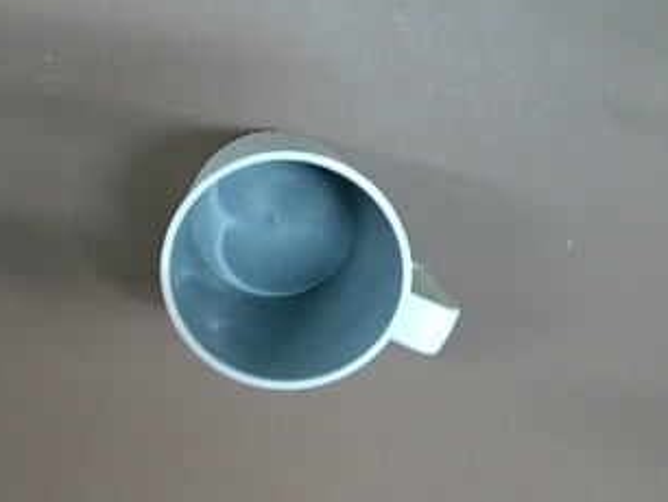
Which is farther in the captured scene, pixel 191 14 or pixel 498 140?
pixel 498 140

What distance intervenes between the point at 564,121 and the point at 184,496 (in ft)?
0.790

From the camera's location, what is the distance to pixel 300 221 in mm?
367

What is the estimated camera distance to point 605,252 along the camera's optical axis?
1.272 ft

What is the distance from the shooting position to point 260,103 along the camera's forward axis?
1.170 feet

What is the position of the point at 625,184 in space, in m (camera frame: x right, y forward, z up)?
(0.122, 0.381, 0.028)

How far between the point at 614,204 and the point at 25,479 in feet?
0.972

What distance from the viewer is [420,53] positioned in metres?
0.358

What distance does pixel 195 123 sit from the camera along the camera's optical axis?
35.6 centimetres

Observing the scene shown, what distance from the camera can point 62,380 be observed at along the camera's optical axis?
37.8cm

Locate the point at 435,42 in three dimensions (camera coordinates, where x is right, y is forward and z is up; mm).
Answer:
(40, 358, 86)

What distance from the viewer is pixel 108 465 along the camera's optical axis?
0.390 metres

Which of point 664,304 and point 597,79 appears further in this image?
point 664,304

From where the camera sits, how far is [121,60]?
34.5 cm

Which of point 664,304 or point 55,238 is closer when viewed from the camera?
point 55,238

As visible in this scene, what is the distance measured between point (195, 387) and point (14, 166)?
12.9 centimetres

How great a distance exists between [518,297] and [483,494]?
0.098 m

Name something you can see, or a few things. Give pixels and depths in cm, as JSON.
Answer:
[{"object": "cup", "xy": [282, 258], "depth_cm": 37.2}]
